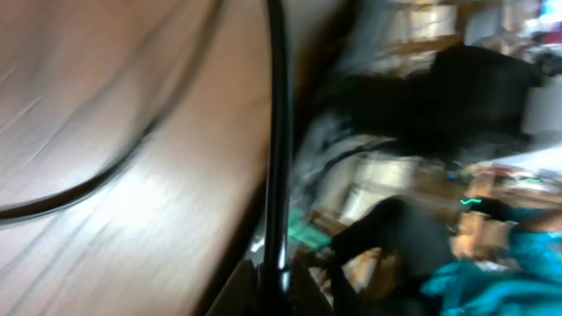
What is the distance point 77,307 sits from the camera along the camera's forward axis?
0.563 feet

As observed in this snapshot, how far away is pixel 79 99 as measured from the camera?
15.9 cm

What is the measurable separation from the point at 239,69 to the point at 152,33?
78mm

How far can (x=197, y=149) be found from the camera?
0.747 ft

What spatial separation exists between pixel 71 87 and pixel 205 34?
0.315 feet

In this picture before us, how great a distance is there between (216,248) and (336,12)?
0.279 meters

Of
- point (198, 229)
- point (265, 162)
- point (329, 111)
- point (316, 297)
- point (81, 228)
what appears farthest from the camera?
point (329, 111)

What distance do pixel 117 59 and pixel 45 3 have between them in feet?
0.127

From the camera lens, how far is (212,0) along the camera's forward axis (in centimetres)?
22.0

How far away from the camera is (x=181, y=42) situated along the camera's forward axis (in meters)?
0.204

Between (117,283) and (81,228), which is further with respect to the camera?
(117,283)

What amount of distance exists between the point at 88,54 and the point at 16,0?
0.034 m

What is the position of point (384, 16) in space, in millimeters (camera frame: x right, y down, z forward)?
(131, -180, 415)

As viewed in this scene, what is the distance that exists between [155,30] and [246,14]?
0.278 feet

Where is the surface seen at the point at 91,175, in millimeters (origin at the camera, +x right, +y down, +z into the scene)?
(-102, 10, 169)

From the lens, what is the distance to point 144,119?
190mm

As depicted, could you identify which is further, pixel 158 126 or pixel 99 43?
pixel 158 126

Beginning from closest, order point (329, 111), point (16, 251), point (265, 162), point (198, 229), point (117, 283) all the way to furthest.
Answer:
1. point (16, 251)
2. point (117, 283)
3. point (198, 229)
4. point (265, 162)
5. point (329, 111)

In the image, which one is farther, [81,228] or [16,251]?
[81,228]

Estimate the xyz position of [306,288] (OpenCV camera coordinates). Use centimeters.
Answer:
(0.6, 3.0, 7.3)

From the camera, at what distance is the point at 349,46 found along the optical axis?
349 millimetres

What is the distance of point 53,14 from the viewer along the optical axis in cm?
14.4

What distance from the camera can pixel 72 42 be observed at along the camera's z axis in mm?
153
